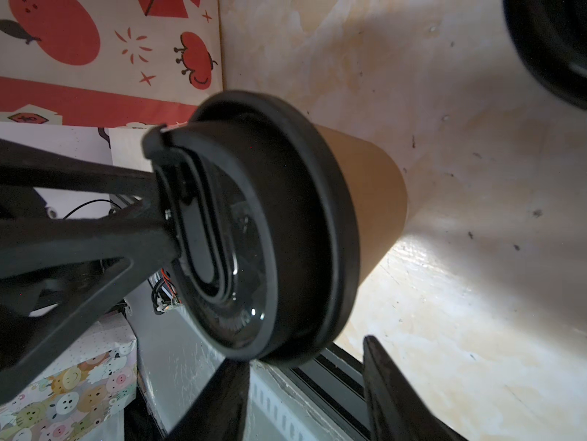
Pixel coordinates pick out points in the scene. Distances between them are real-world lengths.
Query: Length of the straight line joining pixel (397, 148) and pixel (218, 319)?
Result: 118 millimetres.
Query: Length of the straight line joining pixel (432, 18) and pixel (165, 222)?
Result: 146 millimetres.
Query: Length of the straight line joining pixel (443, 289) and pixel (112, 184)?
Result: 168 millimetres.
Query: Pixel (298, 40) and pixel (397, 148): which is further from the camera?
Result: Pixel (298, 40).
Query: Distance of pixel (165, 222) from the lens?
Result: 93 millimetres.
